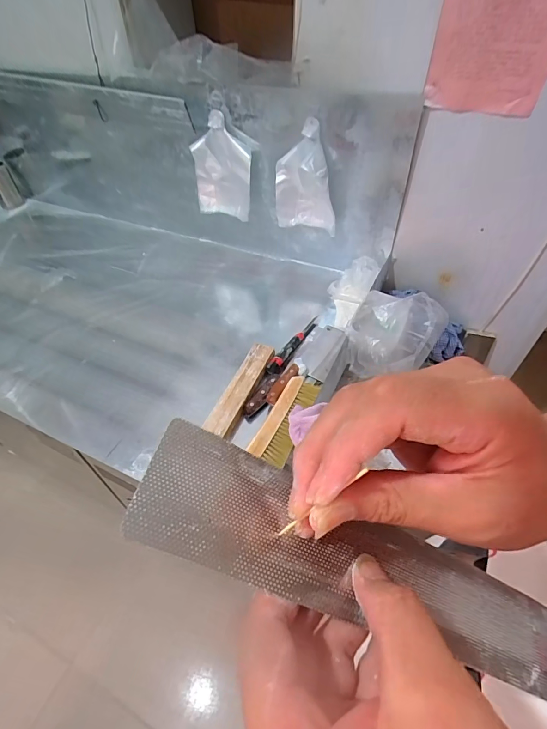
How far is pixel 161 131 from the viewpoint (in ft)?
3.38

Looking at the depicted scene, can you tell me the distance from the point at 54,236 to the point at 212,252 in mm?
634

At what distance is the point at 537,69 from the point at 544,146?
181 mm

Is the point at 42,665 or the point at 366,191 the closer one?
the point at 366,191

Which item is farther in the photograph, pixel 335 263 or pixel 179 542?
pixel 335 263

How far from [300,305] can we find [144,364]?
54.7 centimetres

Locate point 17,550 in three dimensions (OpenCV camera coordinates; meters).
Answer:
(-0.958, 0.697, 1.385)

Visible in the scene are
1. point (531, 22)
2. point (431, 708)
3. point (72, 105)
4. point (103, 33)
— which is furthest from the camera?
point (72, 105)

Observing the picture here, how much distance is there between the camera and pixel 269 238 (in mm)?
1214

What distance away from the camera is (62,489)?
1416 millimetres

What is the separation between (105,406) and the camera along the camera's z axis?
0.83m

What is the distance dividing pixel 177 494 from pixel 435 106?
981mm

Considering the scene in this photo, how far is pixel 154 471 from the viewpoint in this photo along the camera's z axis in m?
0.16

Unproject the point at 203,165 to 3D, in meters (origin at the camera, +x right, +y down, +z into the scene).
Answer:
(-0.199, -0.563, 1.044)

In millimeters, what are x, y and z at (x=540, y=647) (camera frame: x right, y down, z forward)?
(163, 173, 226)

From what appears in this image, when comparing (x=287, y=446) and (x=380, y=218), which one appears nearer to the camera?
(x=287, y=446)

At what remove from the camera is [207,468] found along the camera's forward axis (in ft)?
0.58

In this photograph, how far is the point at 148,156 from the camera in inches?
44.72

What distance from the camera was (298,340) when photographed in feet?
3.06

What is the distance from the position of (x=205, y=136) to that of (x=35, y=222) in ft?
3.13

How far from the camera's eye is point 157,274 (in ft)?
3.94

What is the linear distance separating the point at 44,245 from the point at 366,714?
5.242ft

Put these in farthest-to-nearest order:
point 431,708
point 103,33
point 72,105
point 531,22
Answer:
point 72,105, point 103,33, point 531,22, point 431,708
